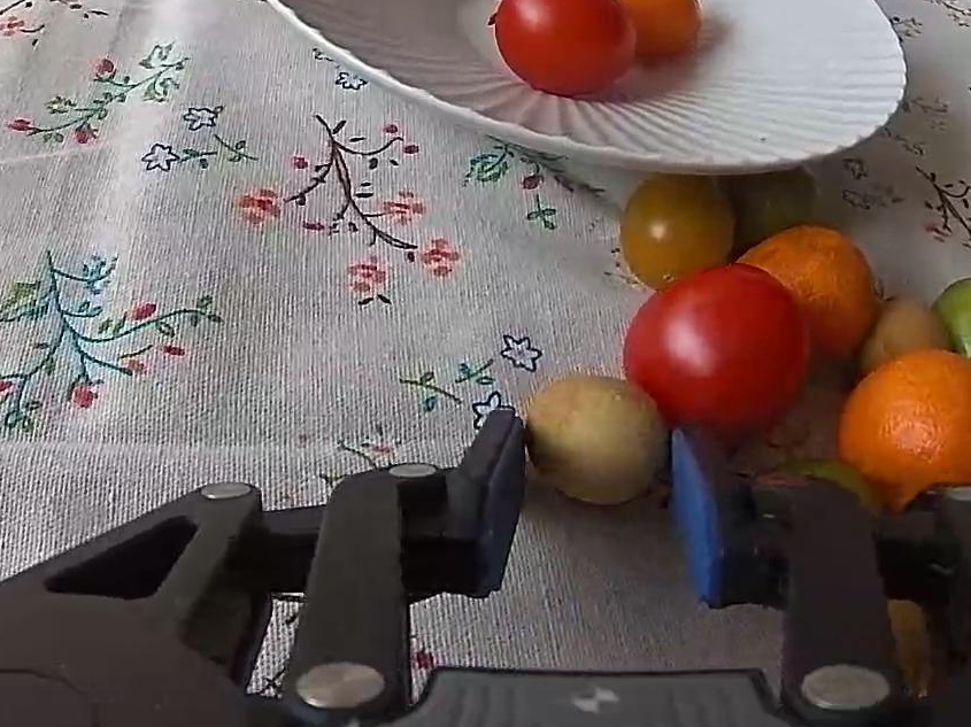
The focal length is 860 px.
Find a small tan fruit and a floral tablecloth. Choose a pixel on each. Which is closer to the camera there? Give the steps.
Small tan fruit: pixel (595, 443), depth: about 14.4 cm
Floral tablecloth: pixel (47, 202), depth: about 17.3 cm
Compare the depths: 14.4 < 17.3
Closer: small tan fruit
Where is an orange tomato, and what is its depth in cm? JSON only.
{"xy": [662, 7], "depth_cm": 26.3}
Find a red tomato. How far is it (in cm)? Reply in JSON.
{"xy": [714, 346], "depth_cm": 15.8}
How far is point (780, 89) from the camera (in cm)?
25.1
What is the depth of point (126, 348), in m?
0.155
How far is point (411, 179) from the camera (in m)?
0.215
